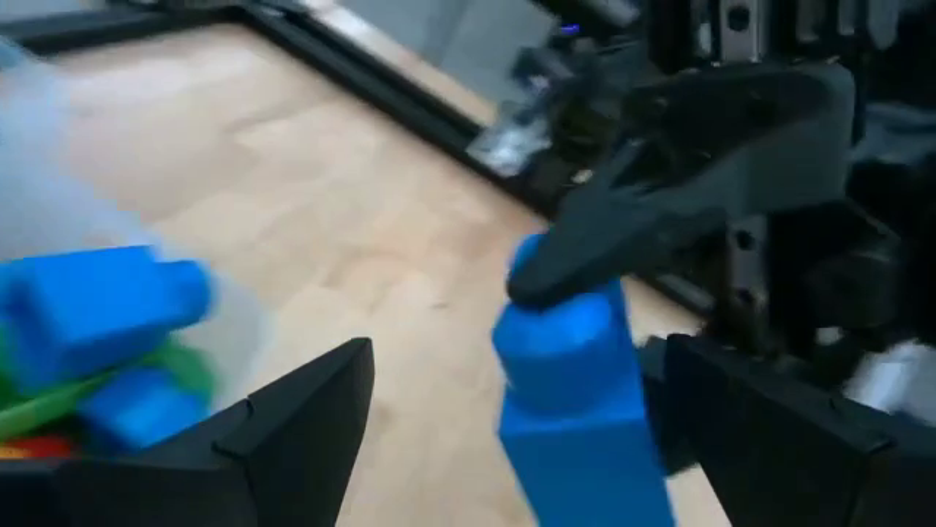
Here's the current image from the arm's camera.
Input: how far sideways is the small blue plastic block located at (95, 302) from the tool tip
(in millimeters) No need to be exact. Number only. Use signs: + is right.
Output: -130
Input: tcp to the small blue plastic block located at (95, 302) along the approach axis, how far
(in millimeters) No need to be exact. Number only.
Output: 40
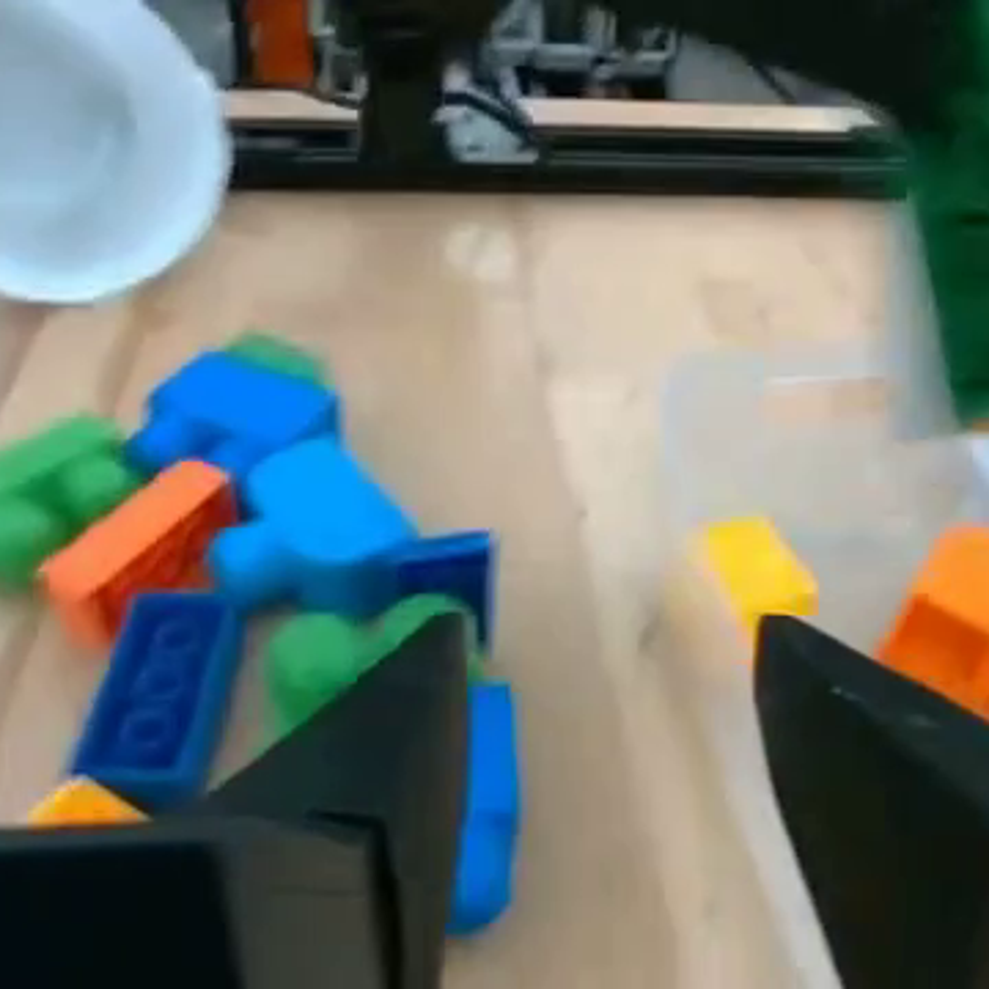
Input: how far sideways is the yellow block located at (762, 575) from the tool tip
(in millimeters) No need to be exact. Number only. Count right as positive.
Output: 56
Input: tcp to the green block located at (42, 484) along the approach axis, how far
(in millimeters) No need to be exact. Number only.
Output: 187
